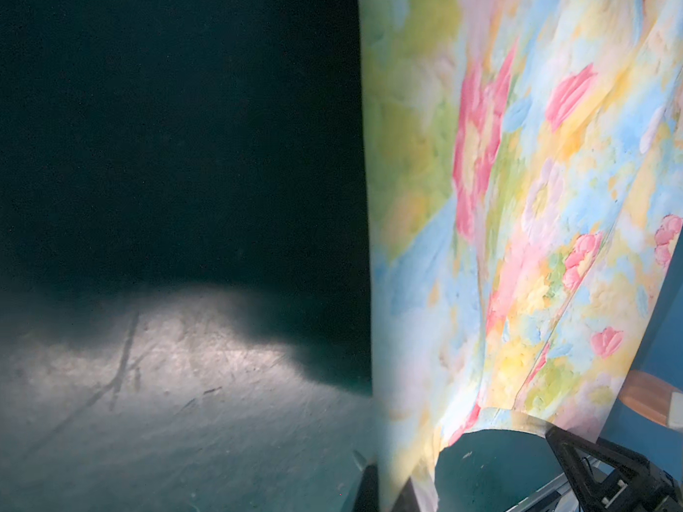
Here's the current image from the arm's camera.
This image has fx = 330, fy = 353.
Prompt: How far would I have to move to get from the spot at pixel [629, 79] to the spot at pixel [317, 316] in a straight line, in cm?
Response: 19.4 cm

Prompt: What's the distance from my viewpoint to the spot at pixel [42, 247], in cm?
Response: 9.6 cm

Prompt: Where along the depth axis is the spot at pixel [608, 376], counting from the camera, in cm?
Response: 27.8 cm

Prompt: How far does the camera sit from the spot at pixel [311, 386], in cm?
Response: 15.5 cm

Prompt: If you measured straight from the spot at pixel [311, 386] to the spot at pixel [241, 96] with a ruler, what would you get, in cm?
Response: 11.4 cm

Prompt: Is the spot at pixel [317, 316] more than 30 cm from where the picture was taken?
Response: No

